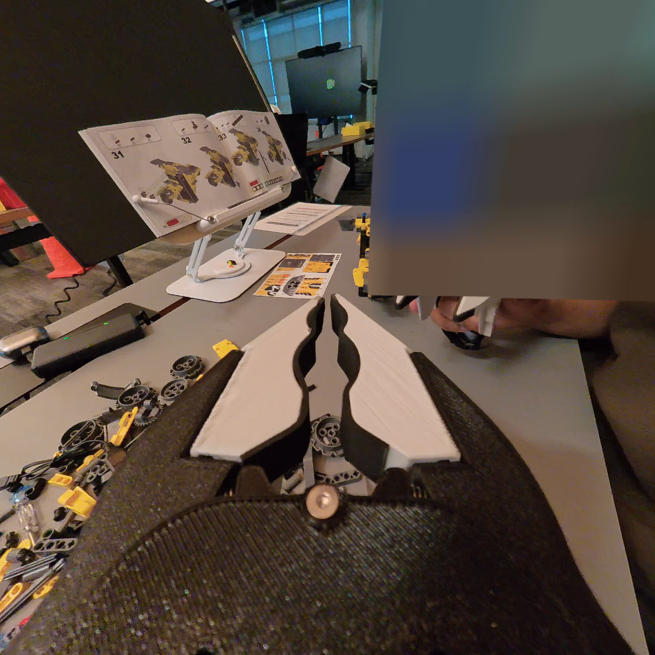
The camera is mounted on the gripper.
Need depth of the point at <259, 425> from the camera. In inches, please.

2.8

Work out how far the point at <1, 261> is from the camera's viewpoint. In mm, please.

2954

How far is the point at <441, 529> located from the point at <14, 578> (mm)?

316

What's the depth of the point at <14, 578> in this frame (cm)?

19.4

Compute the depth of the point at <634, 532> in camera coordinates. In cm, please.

19.9

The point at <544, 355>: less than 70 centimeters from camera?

Yes.

